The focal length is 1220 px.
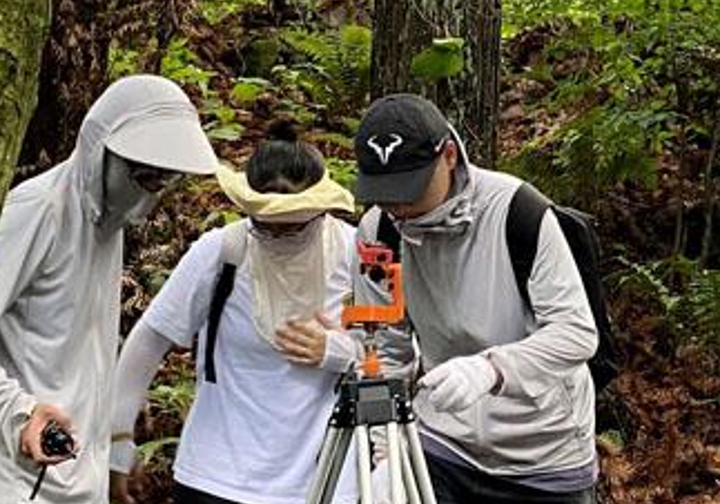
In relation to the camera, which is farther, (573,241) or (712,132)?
(712,132)

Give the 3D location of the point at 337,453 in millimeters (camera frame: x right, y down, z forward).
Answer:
(-59, 531, 3192)

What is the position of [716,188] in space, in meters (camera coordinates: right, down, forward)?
(2.09, -0.37, 7.16)

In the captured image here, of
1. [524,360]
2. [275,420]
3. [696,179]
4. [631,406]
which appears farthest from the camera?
[696,179]

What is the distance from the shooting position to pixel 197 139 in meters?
3.54

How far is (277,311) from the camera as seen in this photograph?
3979 millimetres

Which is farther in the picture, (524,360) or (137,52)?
(137,52)

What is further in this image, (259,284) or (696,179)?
(696,179)

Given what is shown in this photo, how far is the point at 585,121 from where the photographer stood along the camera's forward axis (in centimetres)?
681

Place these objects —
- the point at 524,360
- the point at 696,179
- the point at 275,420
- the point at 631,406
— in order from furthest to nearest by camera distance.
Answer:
the point at 696,179 > the point at 631,406 > the point at 275,420 > the point at 524,360

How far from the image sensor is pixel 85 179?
138 inches

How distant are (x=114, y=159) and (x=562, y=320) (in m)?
1.35

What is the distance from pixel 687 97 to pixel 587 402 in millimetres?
3333

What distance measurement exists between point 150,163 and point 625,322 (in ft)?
13.4

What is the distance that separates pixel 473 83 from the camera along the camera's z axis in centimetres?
450

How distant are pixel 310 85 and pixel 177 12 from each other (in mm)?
2192

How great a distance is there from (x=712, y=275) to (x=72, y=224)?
13.5 ft

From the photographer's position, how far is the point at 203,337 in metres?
4.10

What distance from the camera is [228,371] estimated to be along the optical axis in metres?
4.05

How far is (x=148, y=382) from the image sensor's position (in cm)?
419

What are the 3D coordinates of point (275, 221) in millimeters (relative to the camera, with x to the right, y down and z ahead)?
(-271, -95, 3926)

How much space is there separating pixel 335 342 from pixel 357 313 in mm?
874

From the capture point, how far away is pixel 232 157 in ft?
25.5
